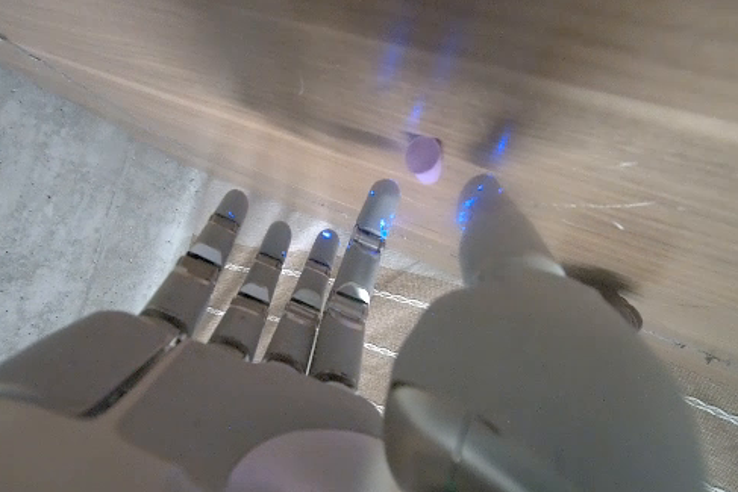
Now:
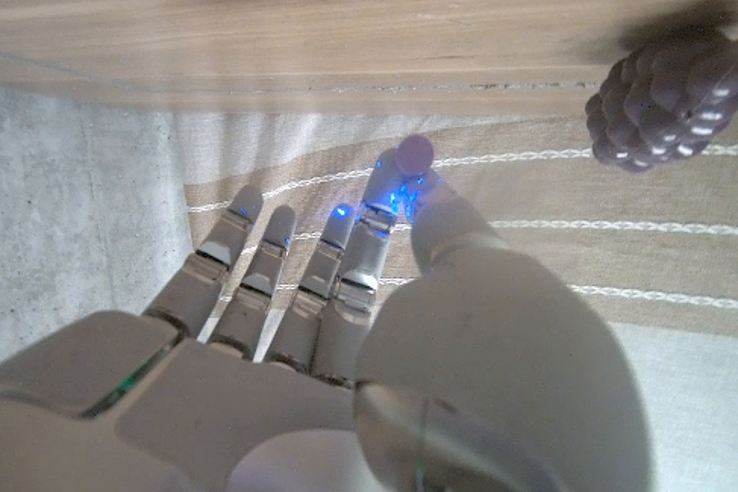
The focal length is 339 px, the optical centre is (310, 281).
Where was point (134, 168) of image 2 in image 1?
[154, 204]
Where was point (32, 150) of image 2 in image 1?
[74, 158]
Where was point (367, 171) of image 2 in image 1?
hidden
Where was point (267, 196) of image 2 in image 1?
hidden
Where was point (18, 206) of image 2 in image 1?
[38, 197]
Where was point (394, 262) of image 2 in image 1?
hidden
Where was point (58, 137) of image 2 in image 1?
[101, 156]
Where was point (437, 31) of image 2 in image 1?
[415, 211]
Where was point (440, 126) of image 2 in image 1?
[426, 274]
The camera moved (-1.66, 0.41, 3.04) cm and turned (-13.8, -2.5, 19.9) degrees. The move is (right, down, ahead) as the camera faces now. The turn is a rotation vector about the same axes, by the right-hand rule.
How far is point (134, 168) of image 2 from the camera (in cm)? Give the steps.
Same point in image 1: (154, 204)
Lens distortion: small, but non-square pixels can throw off triangulation
Depth ≈ 74.5 cm
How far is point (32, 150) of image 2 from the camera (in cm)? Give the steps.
Same point in image 1: (74, 158)
Lens distortion: small, but non-square pixels can throw off triangulation
Depth ≈ 54.5 cm
